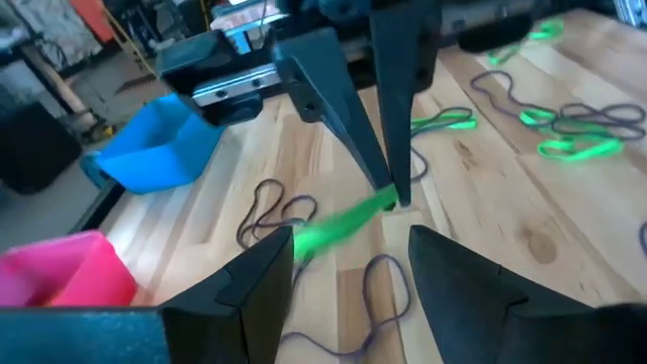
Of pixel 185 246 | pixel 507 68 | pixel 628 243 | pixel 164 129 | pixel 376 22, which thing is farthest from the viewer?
pixel 164 129

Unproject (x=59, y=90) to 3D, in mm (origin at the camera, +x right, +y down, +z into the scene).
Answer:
(-2984, -1055, 3624)

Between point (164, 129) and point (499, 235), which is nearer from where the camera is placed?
point (499, 235)

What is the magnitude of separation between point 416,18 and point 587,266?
201 mm

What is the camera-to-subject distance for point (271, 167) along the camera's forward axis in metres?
0.416

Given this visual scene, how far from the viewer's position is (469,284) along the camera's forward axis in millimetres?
70

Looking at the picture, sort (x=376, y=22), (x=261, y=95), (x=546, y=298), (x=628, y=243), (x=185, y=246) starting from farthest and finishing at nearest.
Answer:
(x=185, y=246) → (x=628, y=243) → (x=261, y=95) → (x=376, y=22) → (x=546, y=298)

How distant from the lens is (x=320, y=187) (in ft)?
1.169

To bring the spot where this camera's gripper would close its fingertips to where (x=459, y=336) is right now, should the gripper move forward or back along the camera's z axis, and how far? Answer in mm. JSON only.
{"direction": "back", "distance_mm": 34}

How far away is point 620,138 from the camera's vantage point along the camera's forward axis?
286 millimetres

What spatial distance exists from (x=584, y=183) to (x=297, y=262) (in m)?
0.246

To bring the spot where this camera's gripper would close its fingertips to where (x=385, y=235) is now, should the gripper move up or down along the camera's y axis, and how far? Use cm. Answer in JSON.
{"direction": "down", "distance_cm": 2.4}

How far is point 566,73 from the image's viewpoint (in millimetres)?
381

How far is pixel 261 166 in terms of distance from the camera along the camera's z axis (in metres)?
0.424

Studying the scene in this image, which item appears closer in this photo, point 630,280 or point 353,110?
point 353,110

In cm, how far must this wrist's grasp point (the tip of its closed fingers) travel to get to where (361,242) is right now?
17.9

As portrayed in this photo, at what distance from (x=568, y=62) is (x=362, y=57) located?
37.6 centimetres

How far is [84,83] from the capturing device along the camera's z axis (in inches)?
169.08

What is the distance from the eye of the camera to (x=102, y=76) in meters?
4.655

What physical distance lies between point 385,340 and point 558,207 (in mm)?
169

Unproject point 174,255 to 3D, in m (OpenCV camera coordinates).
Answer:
(-0.159, 0.074, 0.343)

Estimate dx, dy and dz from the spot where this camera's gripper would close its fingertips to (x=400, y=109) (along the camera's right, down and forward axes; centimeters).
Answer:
(2.0, -4.9, 2.2)

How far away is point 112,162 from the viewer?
0.416 meters

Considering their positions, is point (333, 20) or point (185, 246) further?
point (185, 246)

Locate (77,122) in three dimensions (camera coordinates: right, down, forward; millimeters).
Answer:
(-2706, -674, 3530)

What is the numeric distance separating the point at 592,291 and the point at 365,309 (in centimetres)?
14.4

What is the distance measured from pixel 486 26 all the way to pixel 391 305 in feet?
0.605
